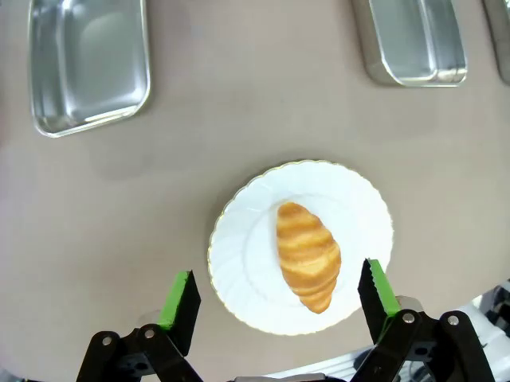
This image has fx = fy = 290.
### the bread how wide
6.6 cm.

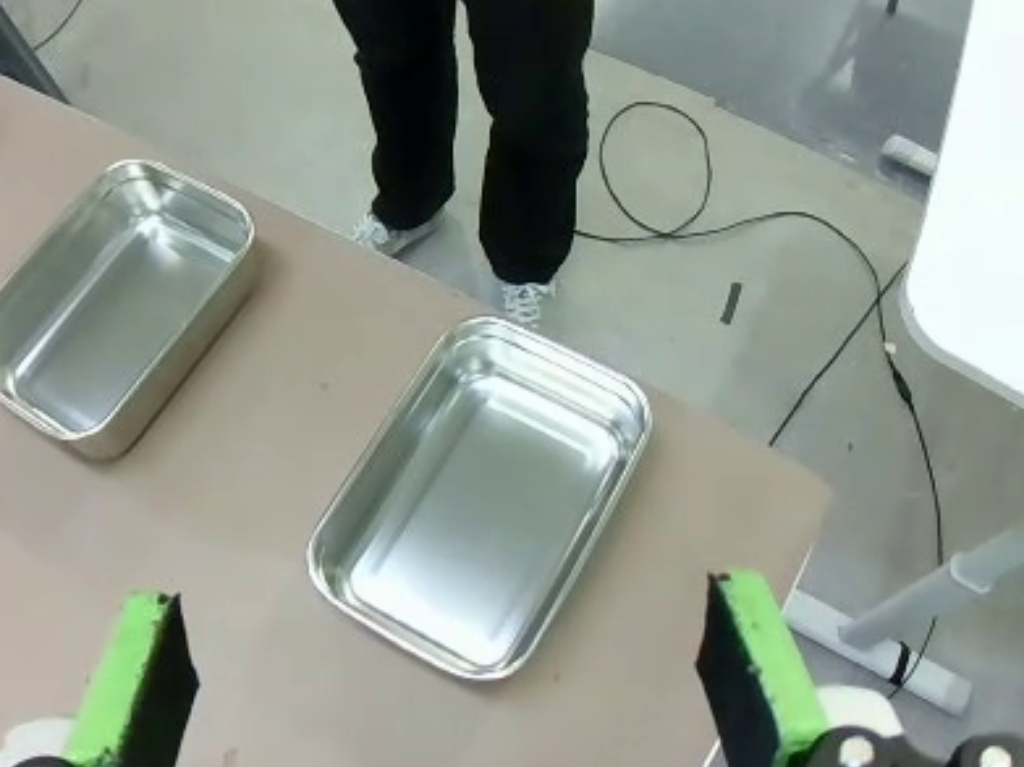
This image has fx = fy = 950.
### the container at column 457, row 537 how wide
13.3 cm.

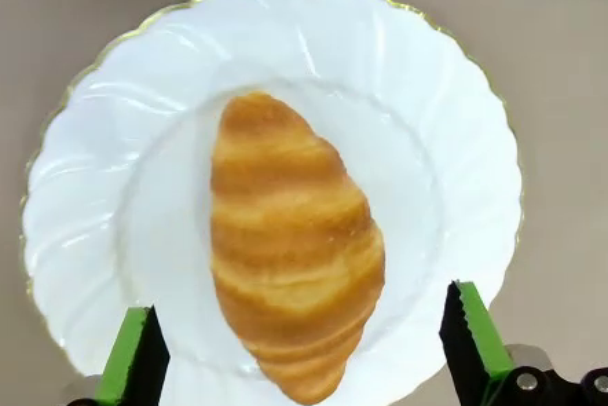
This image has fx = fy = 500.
### the croissant how wide
6.7 cm.

